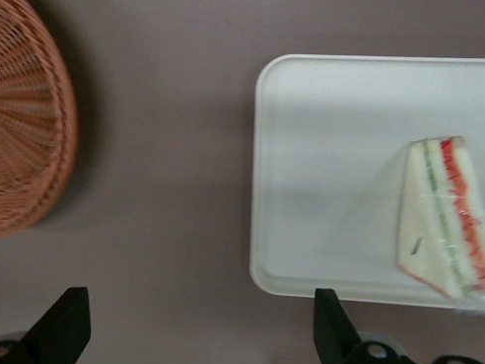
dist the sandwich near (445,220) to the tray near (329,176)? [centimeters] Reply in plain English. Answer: The direct distance between the sandwich and the tray works out to 11.3 cm.
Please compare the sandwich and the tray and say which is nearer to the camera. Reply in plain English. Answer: Between the sandwich and the tray, the one closer to the camera is the sandwich.
